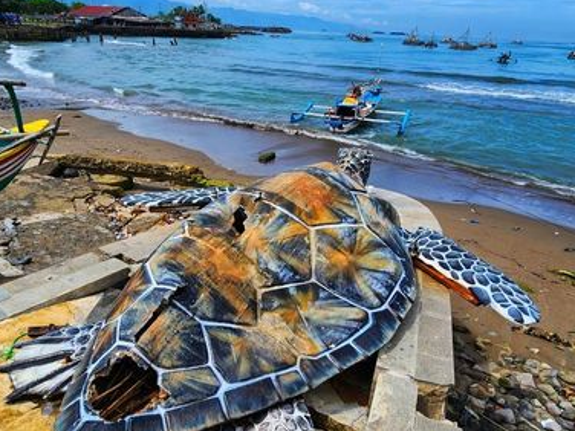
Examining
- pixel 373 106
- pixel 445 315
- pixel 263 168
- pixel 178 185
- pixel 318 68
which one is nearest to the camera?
pixel 445 315

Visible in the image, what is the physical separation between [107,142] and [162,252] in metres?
12.5

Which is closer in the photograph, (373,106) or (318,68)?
(373,106)

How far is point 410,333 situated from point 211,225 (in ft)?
6.00

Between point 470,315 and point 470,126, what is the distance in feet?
53.7

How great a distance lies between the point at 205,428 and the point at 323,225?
73.3 inches

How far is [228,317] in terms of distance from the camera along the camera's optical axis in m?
2.88

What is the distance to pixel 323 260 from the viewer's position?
353cm

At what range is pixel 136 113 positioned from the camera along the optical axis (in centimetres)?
1997

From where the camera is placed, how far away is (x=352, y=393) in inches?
129

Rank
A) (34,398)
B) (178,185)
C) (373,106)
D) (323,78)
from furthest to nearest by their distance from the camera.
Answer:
(323,78)
(373,106)
(178,185)
(34,398)

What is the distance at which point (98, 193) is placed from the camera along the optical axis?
28.3 feet

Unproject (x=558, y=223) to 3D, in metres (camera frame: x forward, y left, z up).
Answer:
(10.09, -6.17, -0.20)

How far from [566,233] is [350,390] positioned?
839 cm

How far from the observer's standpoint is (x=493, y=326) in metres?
5.94

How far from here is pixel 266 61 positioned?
51.0 meters

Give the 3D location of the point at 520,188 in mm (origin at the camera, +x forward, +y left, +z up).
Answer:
(12490, -6534, 740)

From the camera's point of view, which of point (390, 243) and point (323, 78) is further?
point (323, 78)

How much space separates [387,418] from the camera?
9.08 feet

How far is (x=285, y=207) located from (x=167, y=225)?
3.00 meters

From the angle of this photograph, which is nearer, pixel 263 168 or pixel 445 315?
pixel 445 315

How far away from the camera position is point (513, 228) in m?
9.62

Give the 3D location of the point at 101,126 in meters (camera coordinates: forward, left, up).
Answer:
(16.92, 6.94, 3.32)
